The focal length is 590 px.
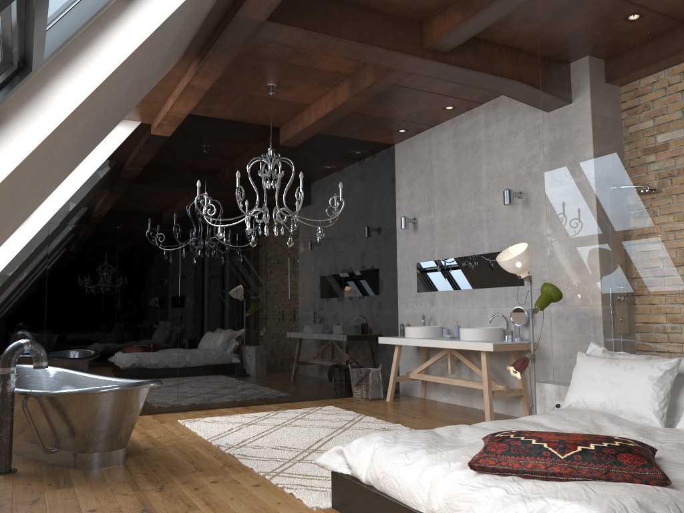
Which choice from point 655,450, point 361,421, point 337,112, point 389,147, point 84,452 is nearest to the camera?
point 655,450

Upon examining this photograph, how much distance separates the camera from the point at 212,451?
4.58 m

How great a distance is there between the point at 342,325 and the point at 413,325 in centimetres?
92

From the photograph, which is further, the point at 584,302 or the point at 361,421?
the point at 361,421

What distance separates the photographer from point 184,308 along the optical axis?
658 cm

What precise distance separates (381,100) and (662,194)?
3.26m

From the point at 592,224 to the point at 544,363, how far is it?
5.68 ft

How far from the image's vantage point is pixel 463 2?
14.1ft

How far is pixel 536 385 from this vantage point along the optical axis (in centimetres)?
468

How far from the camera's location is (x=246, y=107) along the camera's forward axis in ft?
21.7

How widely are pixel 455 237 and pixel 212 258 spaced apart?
9.29 feet

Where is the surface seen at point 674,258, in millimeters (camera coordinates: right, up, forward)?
(2216, -11, 3943)

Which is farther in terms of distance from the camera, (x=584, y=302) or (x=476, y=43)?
(x=476, y=43)

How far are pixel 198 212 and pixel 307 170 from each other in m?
1.52

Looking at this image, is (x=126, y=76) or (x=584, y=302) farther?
(x=584, y=302)

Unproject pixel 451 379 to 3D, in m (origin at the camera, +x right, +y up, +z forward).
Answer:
(1.19, -1.35, 6.48)

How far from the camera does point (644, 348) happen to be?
162 inches

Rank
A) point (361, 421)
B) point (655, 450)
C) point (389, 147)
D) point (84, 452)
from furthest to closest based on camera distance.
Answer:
point (389, 147) > point (361, 421) > point (84, 452) > point (655, 450)

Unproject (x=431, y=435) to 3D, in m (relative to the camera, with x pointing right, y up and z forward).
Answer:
(0.48, -0.95, 3.15)

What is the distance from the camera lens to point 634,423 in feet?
11.2

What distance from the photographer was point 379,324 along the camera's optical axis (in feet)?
25.5

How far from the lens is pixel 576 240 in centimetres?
465

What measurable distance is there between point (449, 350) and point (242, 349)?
236cm
